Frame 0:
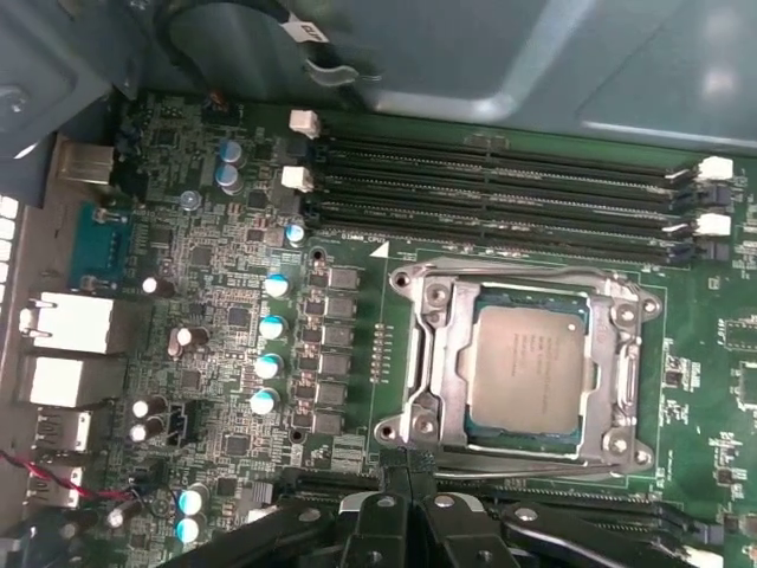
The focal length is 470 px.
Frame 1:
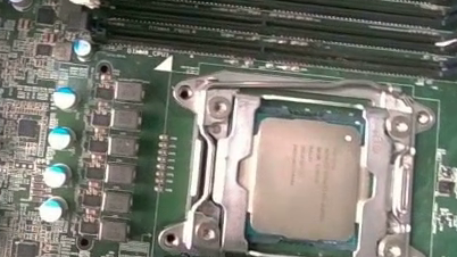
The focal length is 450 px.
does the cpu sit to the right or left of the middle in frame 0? Right.
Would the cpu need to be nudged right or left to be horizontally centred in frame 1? Left.
